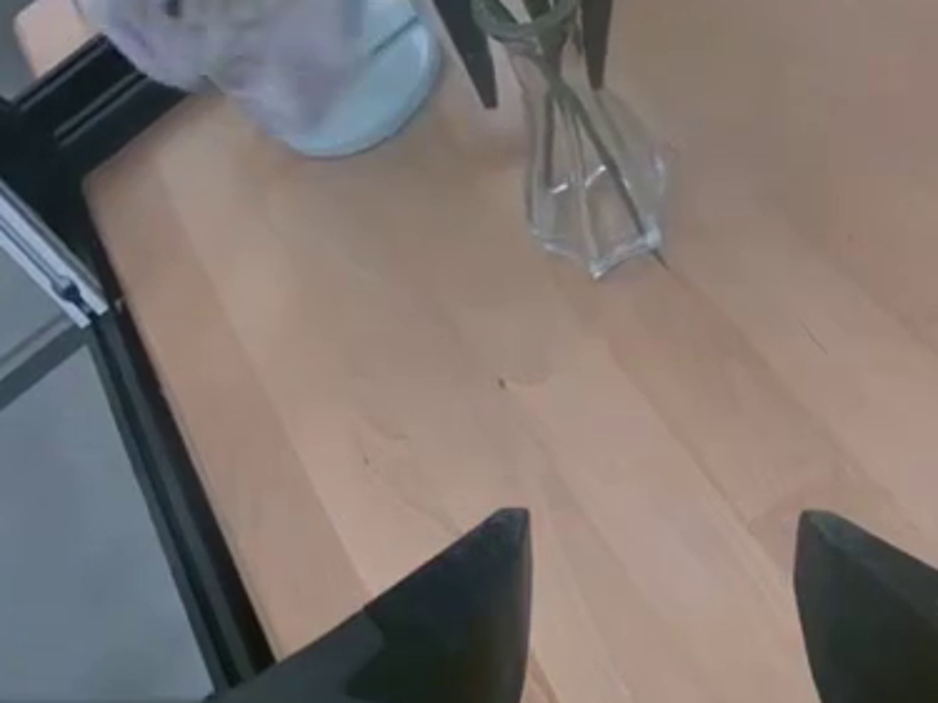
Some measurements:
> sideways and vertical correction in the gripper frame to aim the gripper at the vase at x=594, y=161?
0.006 m to the left, 0.037 m up
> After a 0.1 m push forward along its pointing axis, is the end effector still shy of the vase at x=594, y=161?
yes
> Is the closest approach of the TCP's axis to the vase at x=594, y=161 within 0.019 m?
no
